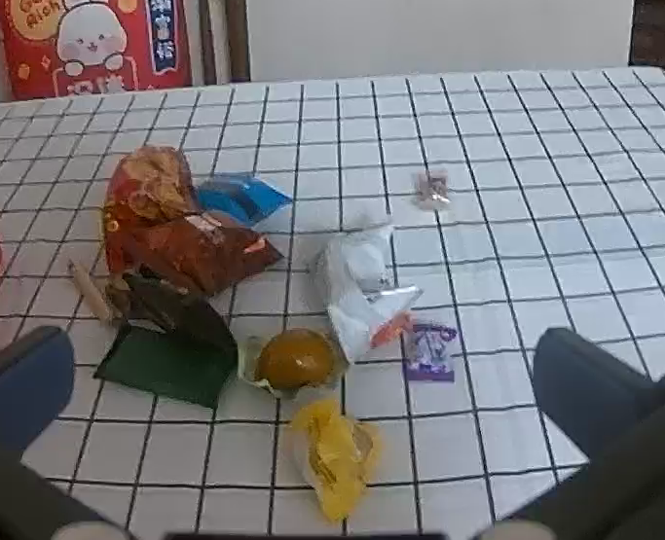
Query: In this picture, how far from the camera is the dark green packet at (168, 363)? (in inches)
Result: The dark green packet at (168, 363) sits about 17.4in away.
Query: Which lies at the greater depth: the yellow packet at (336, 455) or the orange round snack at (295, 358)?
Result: The orange round snack, it's more distant.
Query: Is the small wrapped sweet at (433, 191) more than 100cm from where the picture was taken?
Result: no
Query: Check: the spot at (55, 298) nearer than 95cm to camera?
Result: yes
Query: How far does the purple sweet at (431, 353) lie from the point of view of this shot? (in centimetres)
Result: Approximately 44.1cm.
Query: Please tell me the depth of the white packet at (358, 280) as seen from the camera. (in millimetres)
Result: Depth: 469mm.
